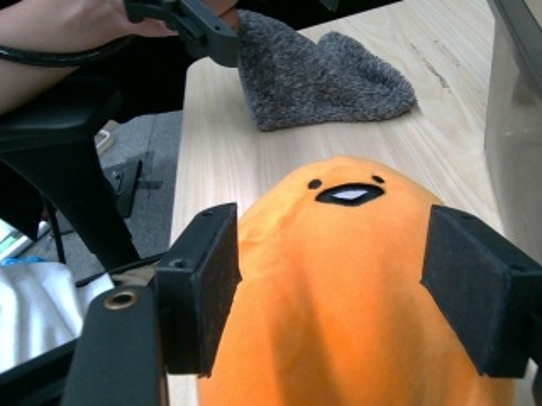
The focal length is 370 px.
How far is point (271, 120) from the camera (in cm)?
33.9
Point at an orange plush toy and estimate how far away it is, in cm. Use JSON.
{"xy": [339, 337], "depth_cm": 11.1}
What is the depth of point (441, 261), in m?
0.093
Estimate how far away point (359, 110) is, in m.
0.323
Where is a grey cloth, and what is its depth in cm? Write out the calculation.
Position in the image: (322, 82)
Edge pixels: (239, 72), (379, 59)
Span in the image = √((379 − 239)² + (72 − 59)²) = 141 px
True span ≈ 12.7 cm
Distance from the camera = focal length × true span / span in the image = 370 × 12.7 / 141 = 33.3 cm
